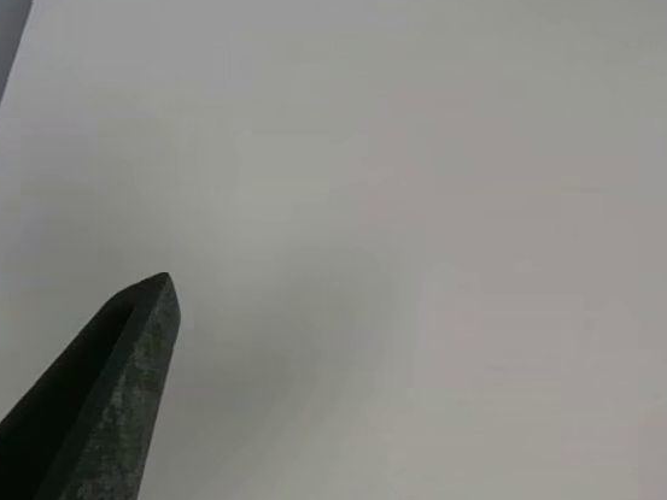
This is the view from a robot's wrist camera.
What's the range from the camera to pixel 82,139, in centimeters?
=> 38.1 cm.
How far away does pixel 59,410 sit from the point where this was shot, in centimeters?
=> 9.2 cm.
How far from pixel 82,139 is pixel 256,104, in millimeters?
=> 83 mm.
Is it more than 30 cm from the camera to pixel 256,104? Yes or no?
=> Yes.
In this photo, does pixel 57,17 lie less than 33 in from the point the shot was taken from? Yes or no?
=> Yes.
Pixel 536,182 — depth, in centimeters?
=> 33.9 cm.
